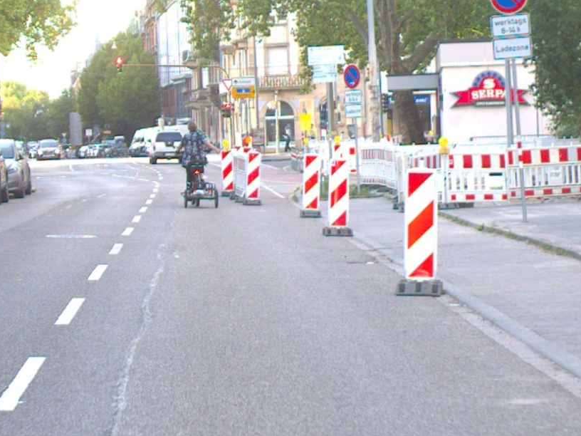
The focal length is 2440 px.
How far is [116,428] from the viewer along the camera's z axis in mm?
12698

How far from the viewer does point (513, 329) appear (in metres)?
19.5

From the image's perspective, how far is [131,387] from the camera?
15.0 meters

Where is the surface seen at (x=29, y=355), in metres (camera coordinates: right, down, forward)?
(-1.83, 0.95, 17.10)

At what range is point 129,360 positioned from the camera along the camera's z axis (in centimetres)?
1675

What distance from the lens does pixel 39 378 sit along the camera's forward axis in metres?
15.4

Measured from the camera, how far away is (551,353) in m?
17.4

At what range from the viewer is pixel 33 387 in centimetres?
1497

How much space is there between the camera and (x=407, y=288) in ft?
80.3

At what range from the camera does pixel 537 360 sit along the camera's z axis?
659 inches

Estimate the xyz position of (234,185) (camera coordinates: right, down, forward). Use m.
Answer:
(-1.18, -0.68, 51.67)

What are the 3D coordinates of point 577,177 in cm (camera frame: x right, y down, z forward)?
(537, -74, 4579)
